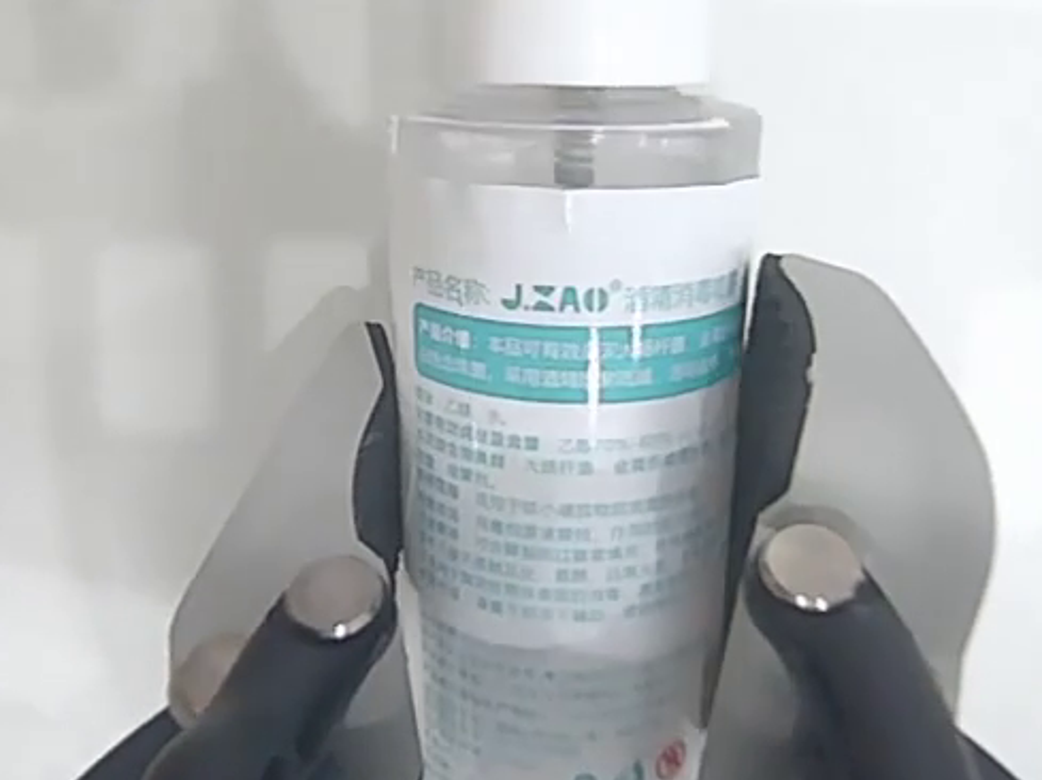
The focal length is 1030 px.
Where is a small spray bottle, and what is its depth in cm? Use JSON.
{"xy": [570, 250], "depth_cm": 9.2}
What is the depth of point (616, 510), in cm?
10.0
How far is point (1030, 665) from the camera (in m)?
0.156
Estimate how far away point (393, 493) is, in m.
0.108
